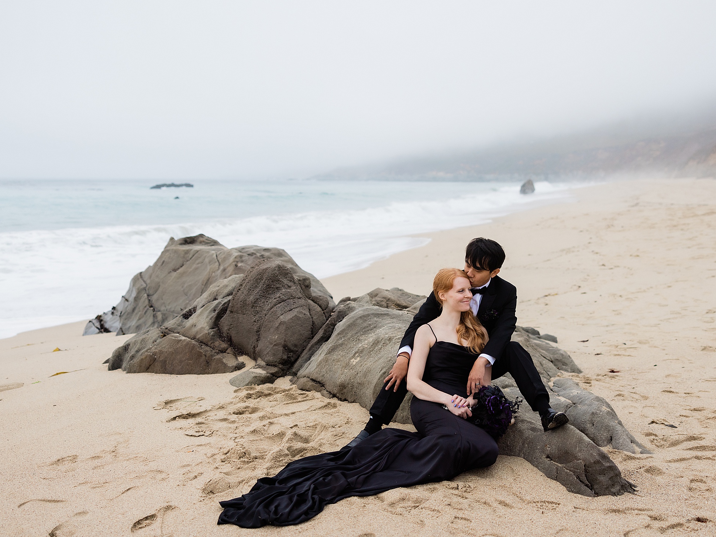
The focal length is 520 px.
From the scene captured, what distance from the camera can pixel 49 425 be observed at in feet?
14.8

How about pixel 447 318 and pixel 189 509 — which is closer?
pixel 189 509

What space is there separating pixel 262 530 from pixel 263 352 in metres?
2.95

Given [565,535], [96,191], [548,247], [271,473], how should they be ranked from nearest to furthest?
[565,535], [271,473], [548,247], [96,191]

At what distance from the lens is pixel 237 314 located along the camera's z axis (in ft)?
19.1

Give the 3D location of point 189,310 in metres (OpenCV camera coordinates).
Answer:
(-2.10, 0.53, 6.62)

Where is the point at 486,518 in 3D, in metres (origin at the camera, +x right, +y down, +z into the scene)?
(0.70, 1.36, 2.76)

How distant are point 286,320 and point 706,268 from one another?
851 cm

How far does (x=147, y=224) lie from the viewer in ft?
80.0

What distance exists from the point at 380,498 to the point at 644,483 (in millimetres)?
1651

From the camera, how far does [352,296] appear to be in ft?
33.4

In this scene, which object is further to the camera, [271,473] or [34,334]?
[34,334]

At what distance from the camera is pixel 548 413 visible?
3275 millimetres

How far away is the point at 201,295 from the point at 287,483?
472 centimetres

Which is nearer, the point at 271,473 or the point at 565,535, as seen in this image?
the point at 565,535

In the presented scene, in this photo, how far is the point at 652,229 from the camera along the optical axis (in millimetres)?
14403

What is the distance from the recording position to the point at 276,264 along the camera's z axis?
5940 mm

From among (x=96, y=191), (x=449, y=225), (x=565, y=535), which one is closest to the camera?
(x=565, y=535)

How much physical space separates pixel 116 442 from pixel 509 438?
2.96 meters

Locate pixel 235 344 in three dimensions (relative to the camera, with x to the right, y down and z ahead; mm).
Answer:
(-1355, 856, 5852)

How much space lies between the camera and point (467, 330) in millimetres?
3728

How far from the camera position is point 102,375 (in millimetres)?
5845

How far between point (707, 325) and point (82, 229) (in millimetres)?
21875
